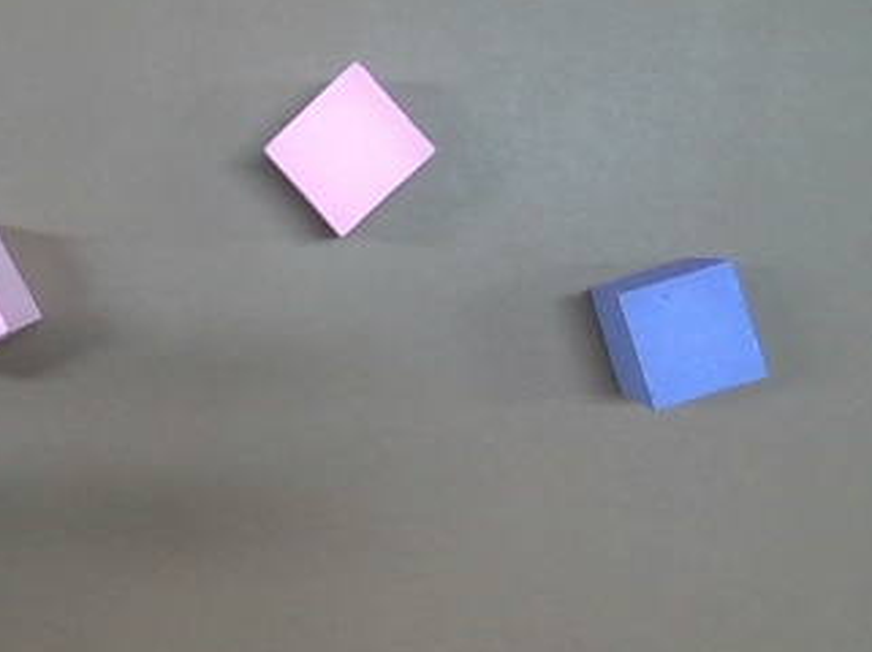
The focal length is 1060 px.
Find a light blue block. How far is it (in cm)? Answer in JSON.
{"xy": [677, 321], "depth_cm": 51.1}
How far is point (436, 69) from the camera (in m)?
0.557
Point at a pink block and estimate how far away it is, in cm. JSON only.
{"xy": [351, 145], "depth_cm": 51.0}
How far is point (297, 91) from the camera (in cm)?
56.2
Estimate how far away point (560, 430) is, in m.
0.578
